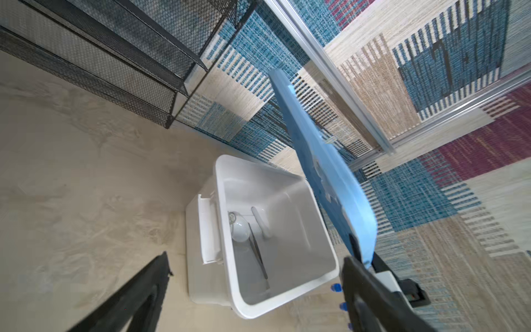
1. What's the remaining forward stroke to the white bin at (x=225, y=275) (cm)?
The white bin at (x=225, y=275): 9.5 cm.
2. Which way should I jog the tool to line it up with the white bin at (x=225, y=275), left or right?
Left, no doubt.
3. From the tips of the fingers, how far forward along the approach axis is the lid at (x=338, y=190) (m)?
0.058 m more.
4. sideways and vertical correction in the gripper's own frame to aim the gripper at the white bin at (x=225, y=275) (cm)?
Shift 3.7 cm left and 15.1 cm down.
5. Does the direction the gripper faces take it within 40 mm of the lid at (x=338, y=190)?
No.
